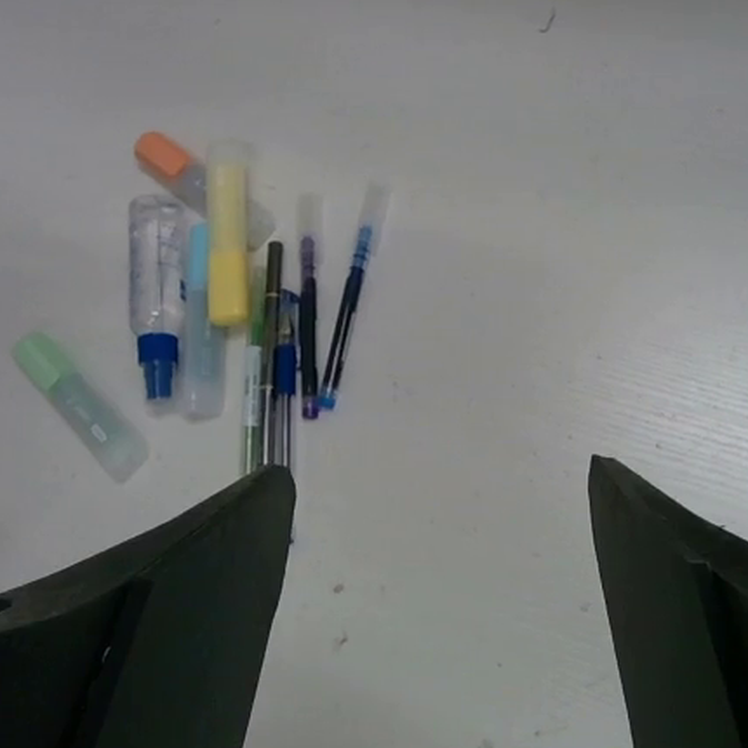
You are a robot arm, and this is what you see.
What is the distance that the fingertips are from the green highlighter at 110,437? (Unit: cm) -> 32.9 cm
